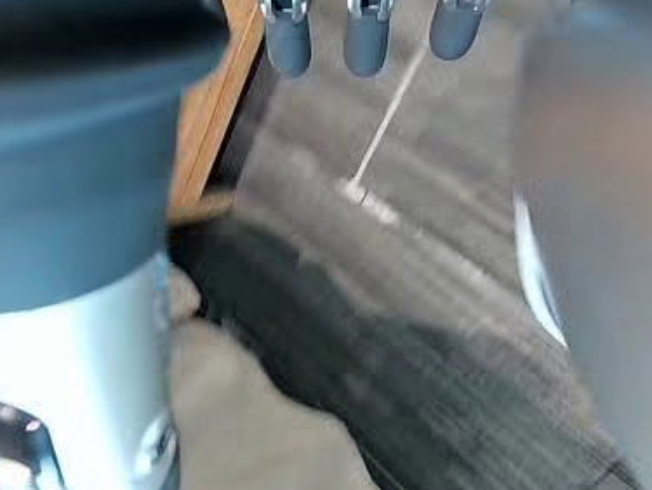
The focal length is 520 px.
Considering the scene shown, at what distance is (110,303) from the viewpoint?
0.083 metres

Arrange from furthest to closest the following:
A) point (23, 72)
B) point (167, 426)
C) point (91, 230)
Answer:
point (167, 426) → point (91, 230) → point (23, 72)

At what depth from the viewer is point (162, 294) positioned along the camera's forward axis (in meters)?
0.096

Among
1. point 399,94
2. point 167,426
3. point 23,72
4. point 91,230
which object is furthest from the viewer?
point 399,94

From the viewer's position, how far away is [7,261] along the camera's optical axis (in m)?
0.069

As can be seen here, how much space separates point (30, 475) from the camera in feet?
0.307

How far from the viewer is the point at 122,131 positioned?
6.6cm

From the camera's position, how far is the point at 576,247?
0.487 ft

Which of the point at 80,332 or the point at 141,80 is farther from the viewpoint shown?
the point at 80,332

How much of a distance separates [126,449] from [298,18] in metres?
0.123

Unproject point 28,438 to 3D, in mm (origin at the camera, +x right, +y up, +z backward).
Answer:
(-48, -31, -89)

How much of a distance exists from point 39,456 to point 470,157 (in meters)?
0.676

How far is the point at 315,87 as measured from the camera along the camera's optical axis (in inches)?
30.84

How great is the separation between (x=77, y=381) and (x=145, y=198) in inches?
1.27

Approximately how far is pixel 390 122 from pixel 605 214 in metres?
0.628

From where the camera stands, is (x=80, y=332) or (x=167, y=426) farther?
(x=167, y=426)

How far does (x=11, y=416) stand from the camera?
0.086m

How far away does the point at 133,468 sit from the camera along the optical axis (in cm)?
10.3

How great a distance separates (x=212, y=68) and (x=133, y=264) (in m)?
0.035

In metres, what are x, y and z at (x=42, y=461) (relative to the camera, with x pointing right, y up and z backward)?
(-0.047, -0.036, -0.092)

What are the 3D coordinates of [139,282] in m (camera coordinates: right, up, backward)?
(-0.030, -0.006, -0.085)

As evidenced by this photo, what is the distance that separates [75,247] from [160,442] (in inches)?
2.48
